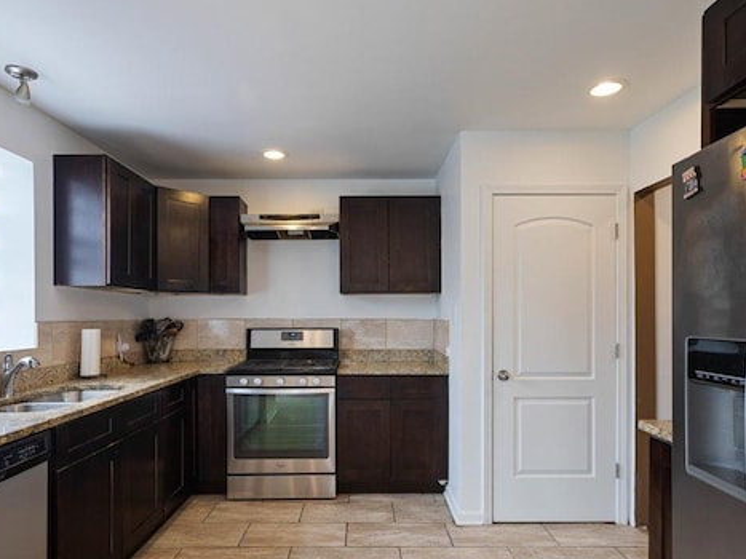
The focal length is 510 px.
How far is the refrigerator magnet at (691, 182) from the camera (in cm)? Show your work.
Edges: (690, 166), (691, 198)
Physical size ≈ 9.0 cm
Size in the image = √((691 − 690)² + (198 − 166)²) = 32 px
Distance from the camera = focal length × physical size / size in the image = 510 × 9.0 / 32 = 143.4 cm
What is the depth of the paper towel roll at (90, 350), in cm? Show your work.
Edges: (91, 328), (89, 378)
Physical size ≈ 31.5 cm
Size in the image = √((91 − 89)² + (378 − 328)²) = 50 px
Distance from the camera = focal length × physical size / size in the image = 510 × 31.5 / 50 = 321.3 cm
